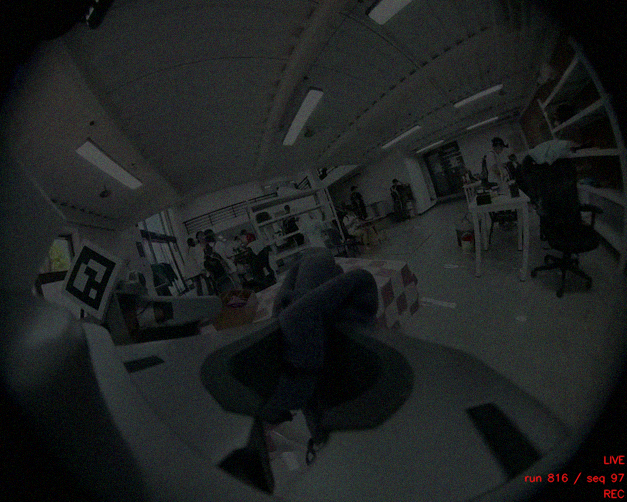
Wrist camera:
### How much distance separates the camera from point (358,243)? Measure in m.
The camera is 3.6 m from point (358,243).

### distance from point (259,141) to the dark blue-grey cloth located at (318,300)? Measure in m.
That's roughly 3.2 m.

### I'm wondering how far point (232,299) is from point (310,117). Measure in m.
Roughly 3.0 m in a straight line.

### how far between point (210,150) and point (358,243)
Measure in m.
3.7 m

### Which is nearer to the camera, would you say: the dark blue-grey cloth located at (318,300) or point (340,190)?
Looks like the dark blue-grey cloth located at (318,300).

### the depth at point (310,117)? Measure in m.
Around 2.1 m.

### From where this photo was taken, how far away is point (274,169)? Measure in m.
Maybe 3.5 m.

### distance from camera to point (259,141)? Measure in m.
Maybe 2.4 m.

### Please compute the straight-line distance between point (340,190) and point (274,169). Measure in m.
I get 2.6 m.

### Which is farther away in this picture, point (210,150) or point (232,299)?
I'd go with point (210,150).

